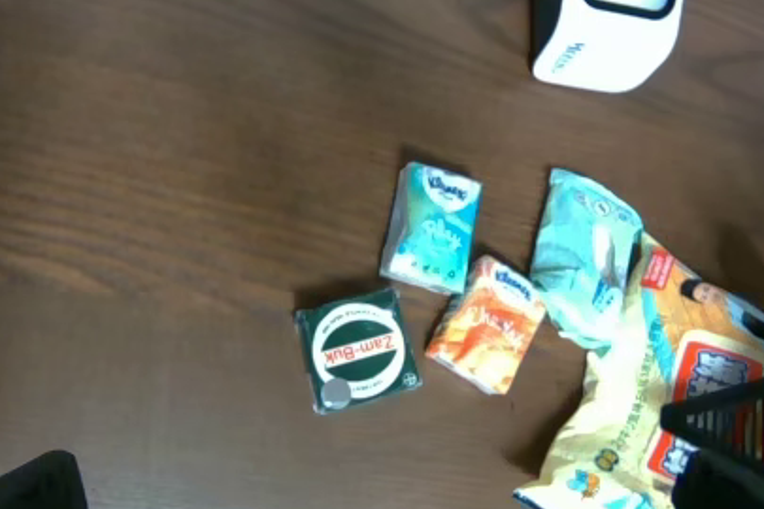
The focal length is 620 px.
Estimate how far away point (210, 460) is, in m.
0.356
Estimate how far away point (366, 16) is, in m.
0.433
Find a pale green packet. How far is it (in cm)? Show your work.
Pixel: (589, 230)
Opposite edges: (536, 249), (627, 272)
Size in pixels = √((627 − 536)² + (272 − 249)²) = 94 px
Real size ≈ 6.2 cm
Distance = focal length × real size / size in pixels = 620 × 6.2 / 94 = 40.9 cm
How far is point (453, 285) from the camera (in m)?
0.379
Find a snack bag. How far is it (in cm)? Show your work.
Pixel: (493, 317)
Opposite edges: (463, 376), (518, 274)
Size in pixels = √((518 − 463)² + (376 − 274)²) = 116 px
Real size ≈ 7.4 cm
Distance = focal length × real size / size in pixels = 620 × 7.4 / 116 = 39.6 cm
